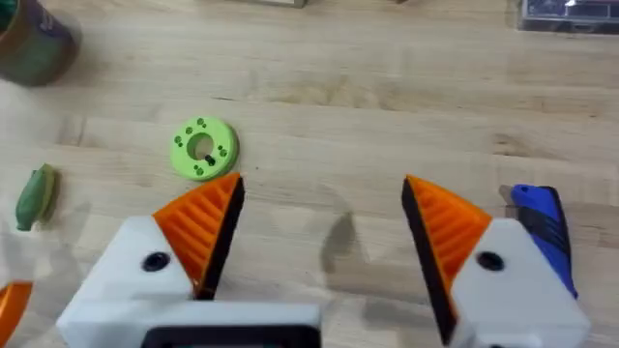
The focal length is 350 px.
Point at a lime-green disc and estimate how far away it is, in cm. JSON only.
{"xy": [200, 129], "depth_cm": 46.6}
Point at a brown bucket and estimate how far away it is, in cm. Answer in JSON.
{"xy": [37, 43], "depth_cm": 49.9}
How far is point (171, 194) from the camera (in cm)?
47.2
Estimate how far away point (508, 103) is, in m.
0.425
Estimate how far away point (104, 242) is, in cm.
47.3
